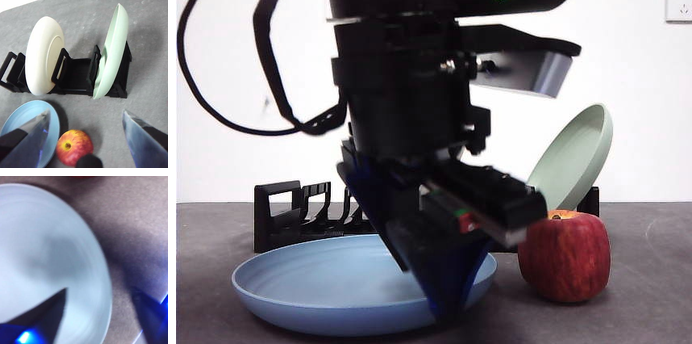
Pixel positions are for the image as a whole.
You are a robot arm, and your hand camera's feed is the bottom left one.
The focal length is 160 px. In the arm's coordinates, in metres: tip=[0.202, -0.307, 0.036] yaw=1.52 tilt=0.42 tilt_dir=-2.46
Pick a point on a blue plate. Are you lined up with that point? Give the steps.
Blue plate: at (37, 263)
Where the gripper would land: (105, 287)
Gap right in the picture ≈ -0.073 m
Gap up in the picture ≈ 0.022 m
Picture right, in the arm's axes = (cos(yaw), sin(yaw)) = (cos(1.52), sin(1.52)) = (0.051, 0.999)
Picture up, in the arm's axes = (-sin(yaw), cos(yaw)) = (-0.999, 0.051)
Move = gap right × picture right + gap up × picture up = -0.073 × (0.051, 0.999) + 0.022 × (-0.999, 0.051) = (-0.026, -0.072) m
New position = tip + move = (0.202, -0.307) + (-0.026, -0.072) = (0.176, -0.379) m
Distance to move = √((-0.026)² + (-0.072)²) = 0.077 m
Lined up (within 0.02 m)? 0.077 ≥ 0.02, so no
